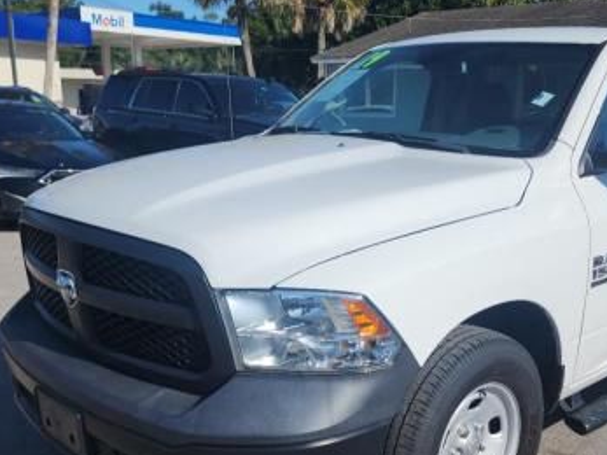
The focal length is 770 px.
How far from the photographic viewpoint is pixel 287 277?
2.24 m

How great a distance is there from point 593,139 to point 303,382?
5.41 feet

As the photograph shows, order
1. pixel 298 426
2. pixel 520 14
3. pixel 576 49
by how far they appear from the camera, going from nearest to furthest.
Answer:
pixel 298 426 → pixel 576 49 → pixel 520 14

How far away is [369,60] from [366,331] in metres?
2.23

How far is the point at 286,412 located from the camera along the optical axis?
7.02 ft

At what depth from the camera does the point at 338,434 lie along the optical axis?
2149 millimetres

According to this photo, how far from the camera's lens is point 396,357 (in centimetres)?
228

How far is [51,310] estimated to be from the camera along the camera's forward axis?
120 inches

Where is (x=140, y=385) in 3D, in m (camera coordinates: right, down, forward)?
(-0.51, 0.50, 2.46)

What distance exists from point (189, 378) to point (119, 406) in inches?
9.5

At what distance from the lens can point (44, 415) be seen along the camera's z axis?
2.80m

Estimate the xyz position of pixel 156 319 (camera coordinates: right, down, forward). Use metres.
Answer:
(-0.44, 0.28, 2.38)

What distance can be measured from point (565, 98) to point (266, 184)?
1272 millimetres

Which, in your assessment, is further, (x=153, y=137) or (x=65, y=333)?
(x=153, y=137)

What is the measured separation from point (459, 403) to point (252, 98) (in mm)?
8658

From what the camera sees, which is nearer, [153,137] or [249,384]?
[249,384]

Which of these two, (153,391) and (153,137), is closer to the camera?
(153,391)

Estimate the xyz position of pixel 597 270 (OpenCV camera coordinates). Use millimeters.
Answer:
(1156, 167, 2940)

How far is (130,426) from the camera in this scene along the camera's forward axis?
2330 millimetres

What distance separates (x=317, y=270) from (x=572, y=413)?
1535 mm

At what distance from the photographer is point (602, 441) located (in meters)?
3.58

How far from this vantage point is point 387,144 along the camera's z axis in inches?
130

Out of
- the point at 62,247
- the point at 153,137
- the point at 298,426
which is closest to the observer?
the point at 298,426
